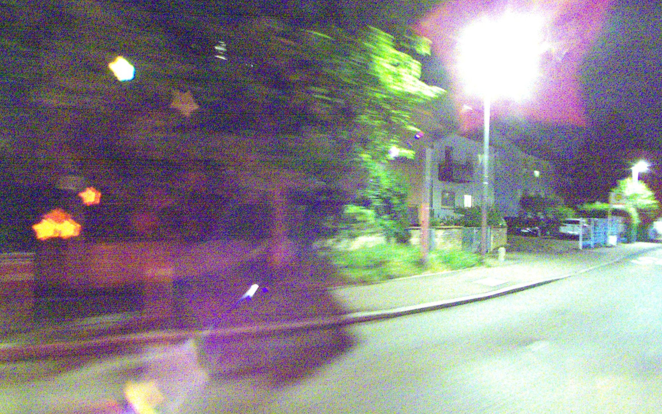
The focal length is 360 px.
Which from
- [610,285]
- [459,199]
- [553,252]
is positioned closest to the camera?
[610,285]

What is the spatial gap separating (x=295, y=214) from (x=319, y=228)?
1625mm

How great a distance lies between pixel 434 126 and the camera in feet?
24.6

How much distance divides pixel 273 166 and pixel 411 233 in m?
8.57

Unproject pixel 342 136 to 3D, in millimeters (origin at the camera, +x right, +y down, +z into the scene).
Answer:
(353, -2134, 11241)

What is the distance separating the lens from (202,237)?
8570 mm

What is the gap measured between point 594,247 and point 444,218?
774 centimetres

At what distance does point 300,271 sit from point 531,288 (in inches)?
202

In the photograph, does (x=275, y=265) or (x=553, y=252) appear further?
(x=553, y=252)

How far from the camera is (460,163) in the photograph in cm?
2601

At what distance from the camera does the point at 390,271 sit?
313 inches

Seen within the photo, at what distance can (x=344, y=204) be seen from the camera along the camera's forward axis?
9.36 m

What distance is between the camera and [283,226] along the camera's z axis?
8.20 meters

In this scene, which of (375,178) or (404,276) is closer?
(404,276)

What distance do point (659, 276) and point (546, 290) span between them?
4688mm

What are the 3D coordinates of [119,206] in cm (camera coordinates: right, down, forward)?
(-476, -1, 810)

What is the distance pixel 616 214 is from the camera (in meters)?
26.0

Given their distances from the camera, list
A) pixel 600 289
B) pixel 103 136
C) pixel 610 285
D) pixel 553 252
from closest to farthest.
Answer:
pixel 103 136 < pixel 600 289 < pixel 610 285 < pixel 553 252

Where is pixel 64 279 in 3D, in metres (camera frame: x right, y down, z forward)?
(-6.33, 1.66, 8.56)

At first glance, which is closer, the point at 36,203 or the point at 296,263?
the point at 296,263

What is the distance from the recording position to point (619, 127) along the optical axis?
39.6m

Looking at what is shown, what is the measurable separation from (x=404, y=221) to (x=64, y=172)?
33.0 feet

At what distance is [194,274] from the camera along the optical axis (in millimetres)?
8403
